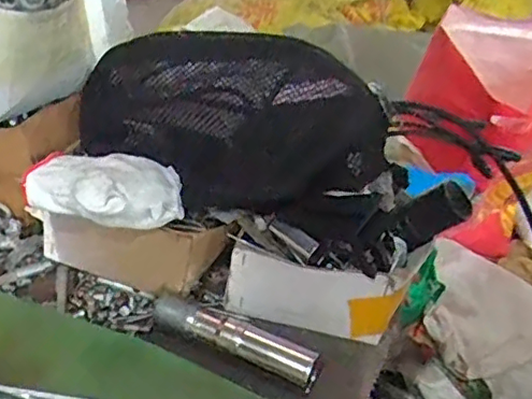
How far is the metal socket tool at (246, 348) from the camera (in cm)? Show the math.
Opposite edges: (155, 299), (316, 375)
Physical size across the view ≈ 12.6 cm
Apparent size = √((316 - 155)² + (375 - 299)²) = 178 px
Focal length ≈ 620 px
Depth = focal length · physical size / apparent size = 620 · 12.6 / 178 = 43.9 cm
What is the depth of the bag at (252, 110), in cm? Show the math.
Opposite edges: (80, 112), (387, 130)
Physical size across the view ≈ 24.0 cm
Apparent size = √((387 - 80)² + (130 - 112)²) = 308 px
Depth = focal length · physical size / apparent size = 620 · 24.0 / 308 = 48.3 cm
